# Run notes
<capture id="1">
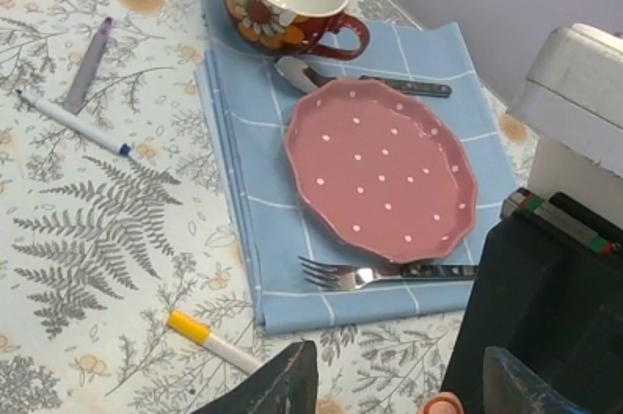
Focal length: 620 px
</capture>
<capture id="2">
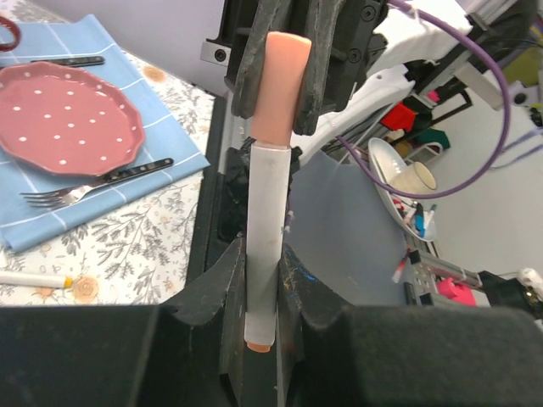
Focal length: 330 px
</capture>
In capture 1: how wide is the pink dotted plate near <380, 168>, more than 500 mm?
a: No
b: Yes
a
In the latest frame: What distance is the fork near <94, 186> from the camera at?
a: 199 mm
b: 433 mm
b
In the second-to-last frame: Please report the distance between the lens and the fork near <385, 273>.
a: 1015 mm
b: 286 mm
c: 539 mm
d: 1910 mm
c
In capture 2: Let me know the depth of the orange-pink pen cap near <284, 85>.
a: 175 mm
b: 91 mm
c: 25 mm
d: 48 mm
b
